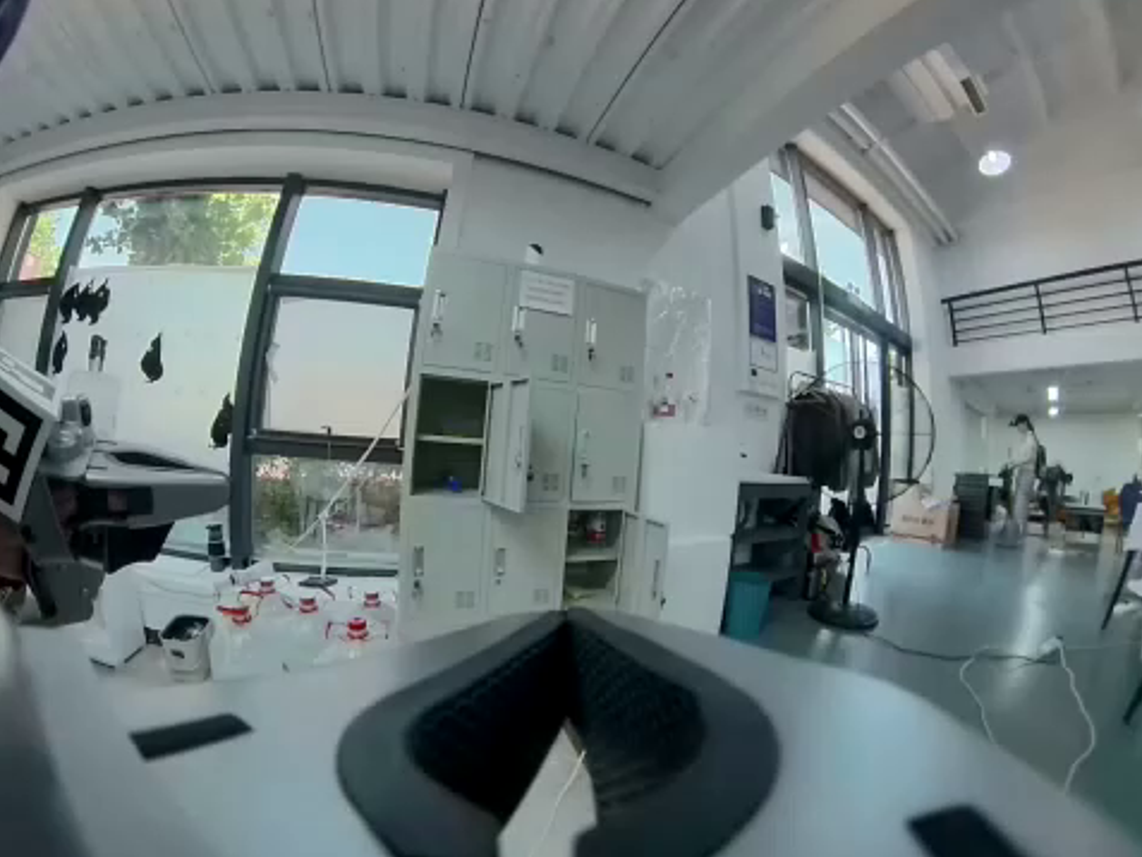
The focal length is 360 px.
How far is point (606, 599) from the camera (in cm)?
148.8
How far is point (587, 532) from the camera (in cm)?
156.8
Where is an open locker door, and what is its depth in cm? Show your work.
Position in the image: (513, 446)
Opposite edges: (504, 508), (511, 384)
Size in pixels = √((511 - 504)² + (508 - 384)²) = 124 px
Real size ≈ 40.5 cm
Distance from the camera = focal length × real size / size in pixels = 360 × 40.5 / 124 = 117.6 cm
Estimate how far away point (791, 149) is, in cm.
300.0
